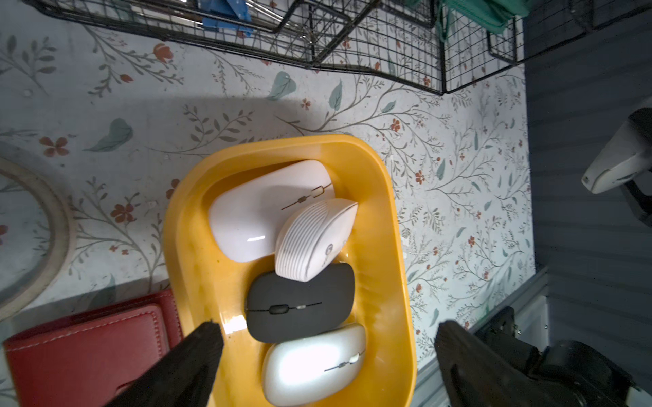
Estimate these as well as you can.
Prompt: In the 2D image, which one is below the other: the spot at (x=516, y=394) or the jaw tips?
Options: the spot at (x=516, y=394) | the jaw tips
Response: the spot at (x=516, y=394)

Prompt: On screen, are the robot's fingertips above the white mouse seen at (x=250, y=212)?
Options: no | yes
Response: no

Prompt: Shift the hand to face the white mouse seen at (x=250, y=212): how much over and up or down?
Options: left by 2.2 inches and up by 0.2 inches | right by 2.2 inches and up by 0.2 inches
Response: left by 2.2 inches and up by 0.2 inches

